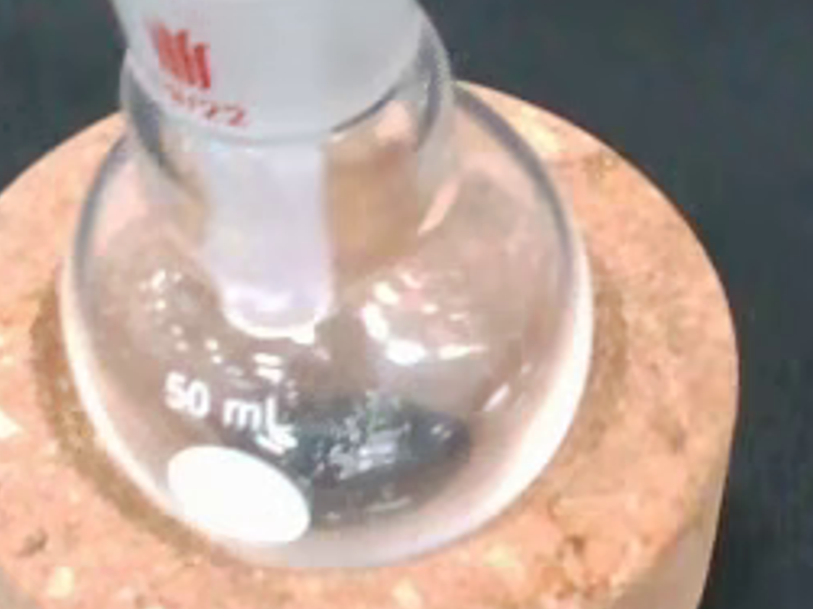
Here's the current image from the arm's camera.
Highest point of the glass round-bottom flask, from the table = 6 centimeters
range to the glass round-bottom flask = 17 centimeters
